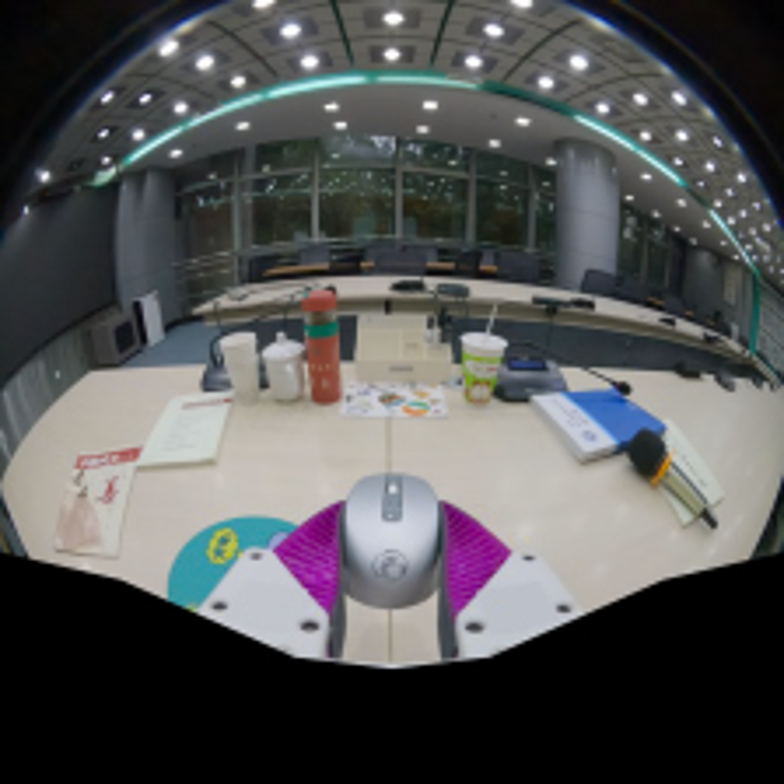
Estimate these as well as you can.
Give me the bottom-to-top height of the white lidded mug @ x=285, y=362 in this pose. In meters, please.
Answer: 0.126
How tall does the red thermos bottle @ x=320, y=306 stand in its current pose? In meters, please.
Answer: 0.212
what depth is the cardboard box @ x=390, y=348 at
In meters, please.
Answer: 0.730
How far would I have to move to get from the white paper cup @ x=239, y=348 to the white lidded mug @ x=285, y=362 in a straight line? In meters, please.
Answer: 0.105
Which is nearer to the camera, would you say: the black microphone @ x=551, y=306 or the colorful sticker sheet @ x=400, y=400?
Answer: colorful sticker sheet
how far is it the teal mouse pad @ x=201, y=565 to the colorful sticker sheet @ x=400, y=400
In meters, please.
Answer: 0.483
